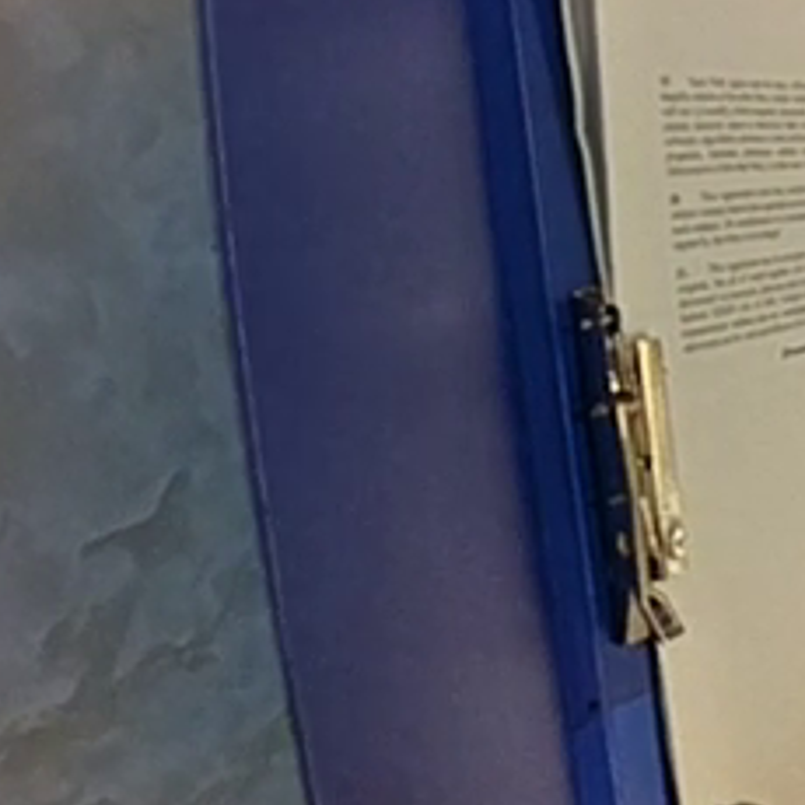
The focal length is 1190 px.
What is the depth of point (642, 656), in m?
0.319
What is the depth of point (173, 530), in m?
0.235
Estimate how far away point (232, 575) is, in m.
0.243
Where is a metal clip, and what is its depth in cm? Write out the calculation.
Position in the image: (642, 512)
Edge pixels: (615, 309), (657, 643)
Apparent span = sqrt((657 - 615)^2 + (643 - 309)^2) = 337 px
Physical span ≈ 9.4 cm
Depth = focal length * physical span / apparent span = 1190 * 9.4 / 337 = 33.2 cm
